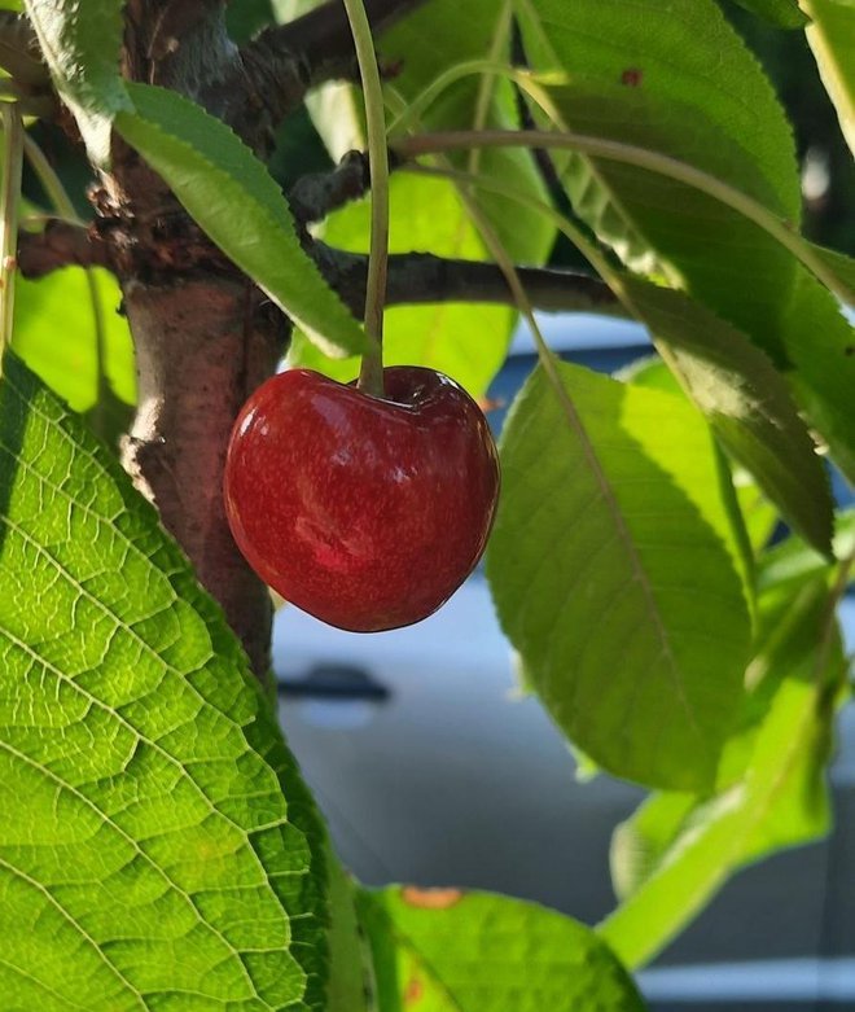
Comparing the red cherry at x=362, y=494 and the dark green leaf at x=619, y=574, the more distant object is the dark green leaf.
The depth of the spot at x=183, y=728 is 13.9 cm.
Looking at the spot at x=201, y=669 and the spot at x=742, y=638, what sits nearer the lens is the spot at x=201, y=669.
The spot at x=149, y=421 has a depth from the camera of 16.8 cm.
